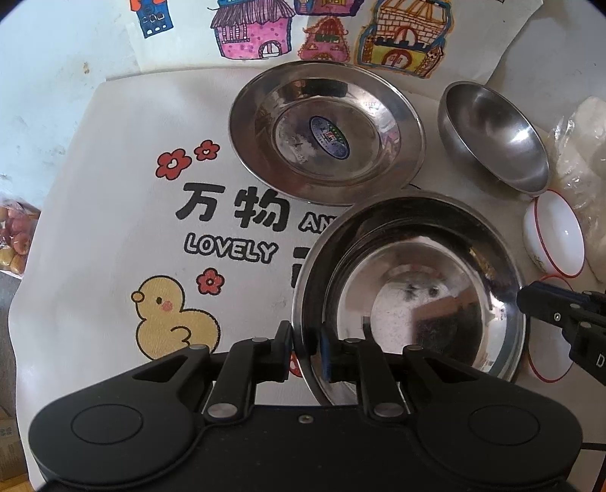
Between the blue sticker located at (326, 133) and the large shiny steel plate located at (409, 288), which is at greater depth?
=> the blue sticker
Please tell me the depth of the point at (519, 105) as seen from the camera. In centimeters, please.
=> approx. 23.0 cm
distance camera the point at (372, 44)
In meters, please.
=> approx. 0.209 m
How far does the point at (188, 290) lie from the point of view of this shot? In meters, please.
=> approx. 0.188 m
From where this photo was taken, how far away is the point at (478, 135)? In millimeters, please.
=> approx. 211 mm
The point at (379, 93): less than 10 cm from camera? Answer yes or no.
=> no
